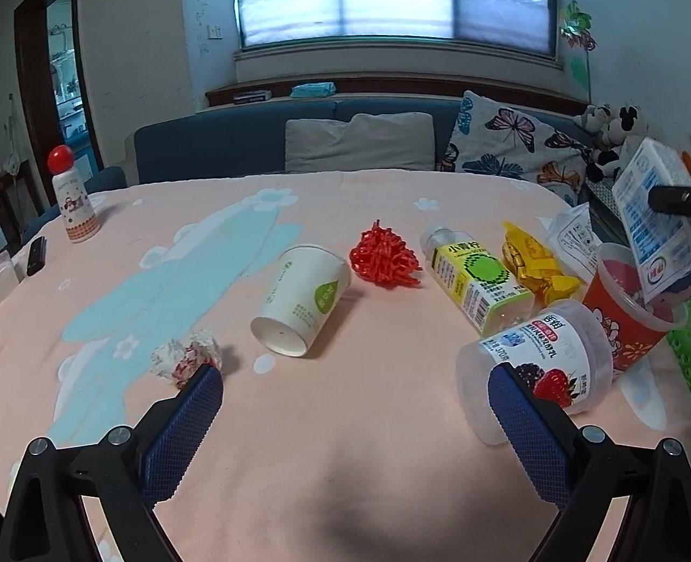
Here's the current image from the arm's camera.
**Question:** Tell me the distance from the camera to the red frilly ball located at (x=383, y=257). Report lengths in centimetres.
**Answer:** 32.2

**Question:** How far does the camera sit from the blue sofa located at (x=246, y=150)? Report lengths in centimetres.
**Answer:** 129.8

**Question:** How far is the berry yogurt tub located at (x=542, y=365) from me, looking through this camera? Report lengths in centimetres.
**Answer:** 17.0

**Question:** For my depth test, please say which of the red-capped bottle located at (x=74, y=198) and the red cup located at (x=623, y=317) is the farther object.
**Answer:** red-capped bottle

